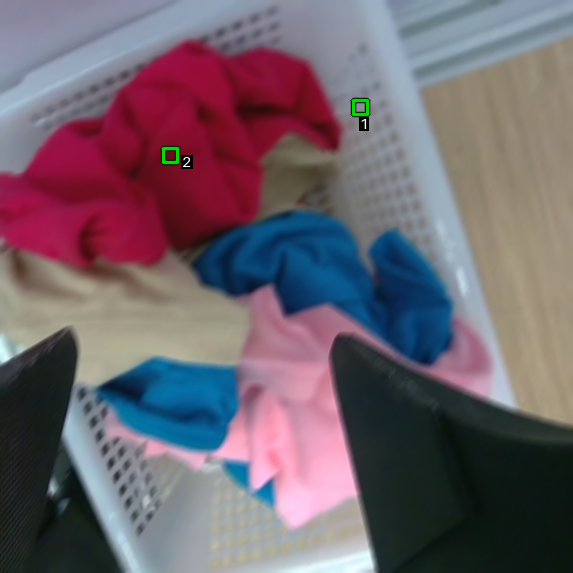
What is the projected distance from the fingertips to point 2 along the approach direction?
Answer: 140 mm.
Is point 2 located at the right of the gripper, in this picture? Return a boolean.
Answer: False
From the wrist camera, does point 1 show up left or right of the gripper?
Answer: Right.
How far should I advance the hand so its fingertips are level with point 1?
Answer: 184 mm.
